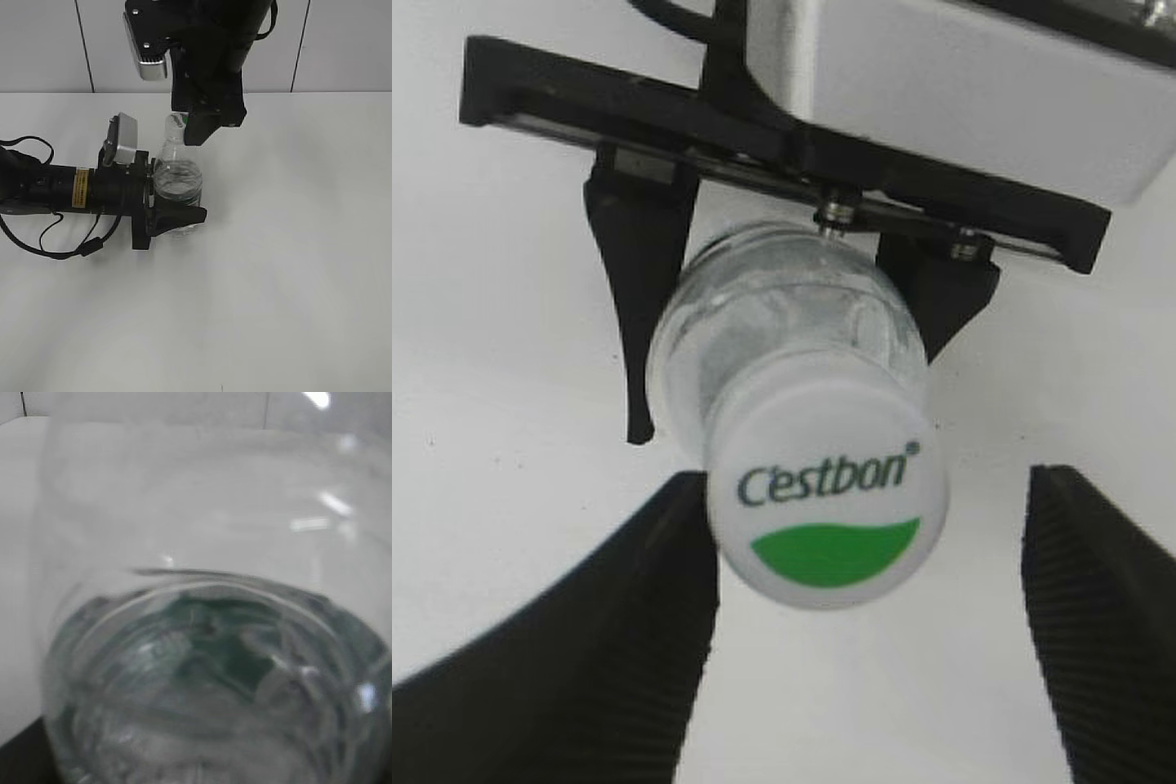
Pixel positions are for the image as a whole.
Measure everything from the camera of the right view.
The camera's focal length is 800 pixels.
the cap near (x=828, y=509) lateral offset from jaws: 0.6 cm left
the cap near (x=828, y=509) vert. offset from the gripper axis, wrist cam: 1.5 cm up
